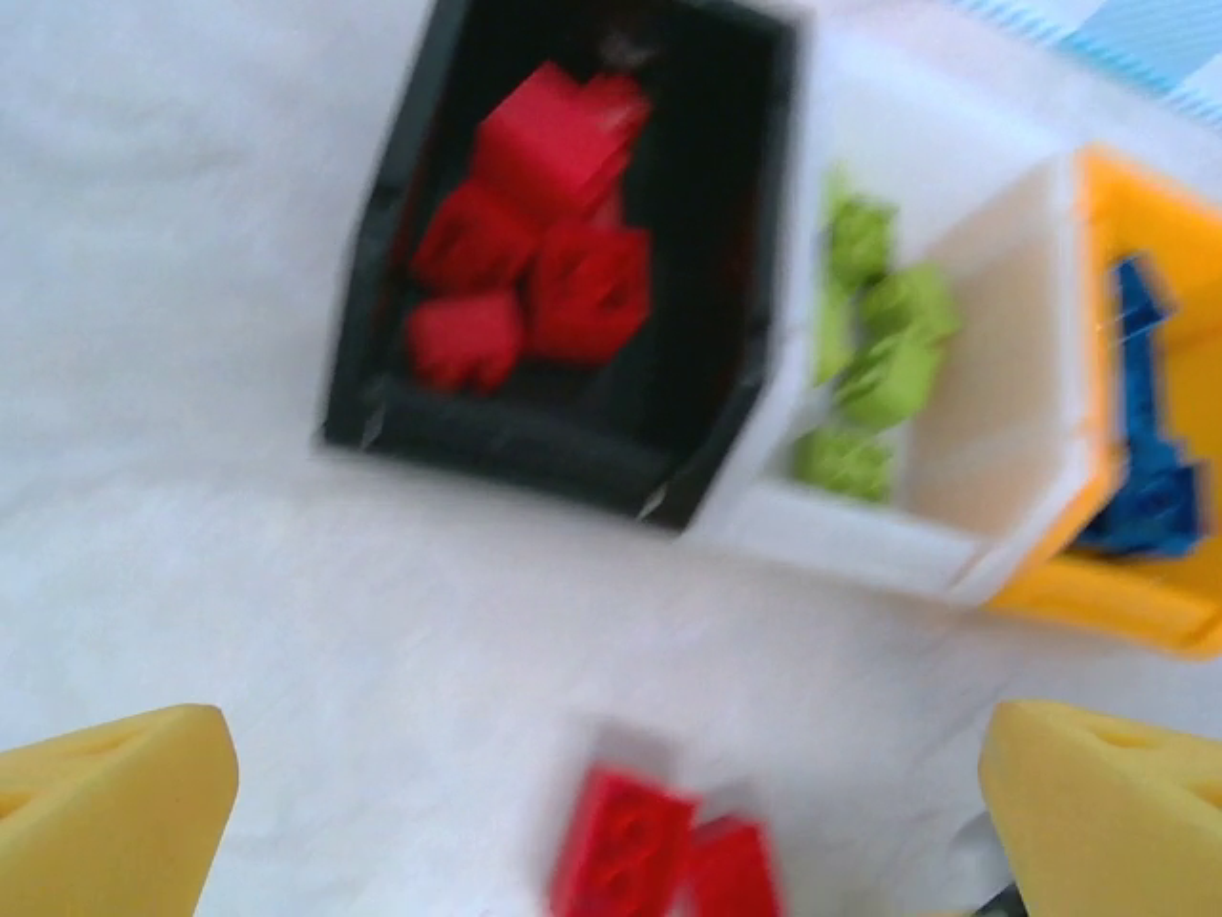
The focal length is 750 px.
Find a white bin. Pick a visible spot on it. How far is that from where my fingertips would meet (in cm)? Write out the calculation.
Where the fingertips would meet: at (606, 744), depth: about 9.3 cm
White bin: at (995, 457), depth: about 27.8 cm
Ahead = object depth - fingertip depth = 27.8 - 9.3 = 18.5 cm
Right of the fingertips: about 14.7 cm
Down from the fingertips: about -3.6 cm
Total distance = sqrt(ahead^2 + right^2 + down^2) = sqrt(18.5^2 + 14.7^2 + (-3.6)^2) = 23.9 cm
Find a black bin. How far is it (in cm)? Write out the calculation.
Pixel: (608, 438)
Edge pixels: (367, 208), (774, 276)
Size in pixels = sqrt((774 - 367)^2 + (276 - 208)^2) = 413 px
Actual size: about 11.8 cm
Depth = focal length * actual size / size in pixels = 750 * 11.8 / 413 = 21.4 cm
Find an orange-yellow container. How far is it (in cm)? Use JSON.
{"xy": [1159, 602], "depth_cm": 29.0}
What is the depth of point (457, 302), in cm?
24.0
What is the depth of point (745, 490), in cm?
23.8
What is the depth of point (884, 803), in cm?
28.0
